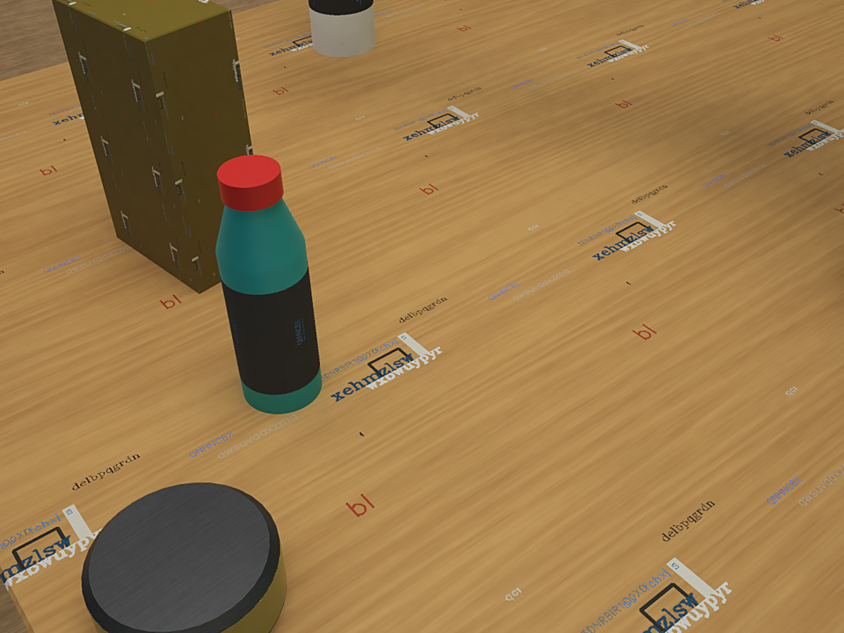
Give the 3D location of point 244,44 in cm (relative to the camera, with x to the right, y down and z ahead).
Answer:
(-17.0, -26.1, 89.9)

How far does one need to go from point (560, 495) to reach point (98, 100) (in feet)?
1.17

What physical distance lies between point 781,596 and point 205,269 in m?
0.38

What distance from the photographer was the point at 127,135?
1.839 ft

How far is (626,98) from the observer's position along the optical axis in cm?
79.8

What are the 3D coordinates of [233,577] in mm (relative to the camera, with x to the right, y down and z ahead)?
(-80, 110, 395)

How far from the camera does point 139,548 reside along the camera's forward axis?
0.41m

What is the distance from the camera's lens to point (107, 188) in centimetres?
62.0

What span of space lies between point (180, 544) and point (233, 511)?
0.03 metres

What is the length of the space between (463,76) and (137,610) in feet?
1.92

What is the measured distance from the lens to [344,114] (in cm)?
78.5

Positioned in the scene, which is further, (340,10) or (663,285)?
(340,10)

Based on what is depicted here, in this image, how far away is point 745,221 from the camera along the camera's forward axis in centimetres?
65.2

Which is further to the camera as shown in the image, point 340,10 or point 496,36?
point 496,36

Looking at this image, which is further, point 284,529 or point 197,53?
point 197,53

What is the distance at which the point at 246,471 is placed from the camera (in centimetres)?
48.6

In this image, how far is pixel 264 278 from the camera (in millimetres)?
458

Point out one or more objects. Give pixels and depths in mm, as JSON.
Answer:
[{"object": "box", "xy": [160, 120], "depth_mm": 522}, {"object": "bottle", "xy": [266, 288], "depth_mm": 461}]
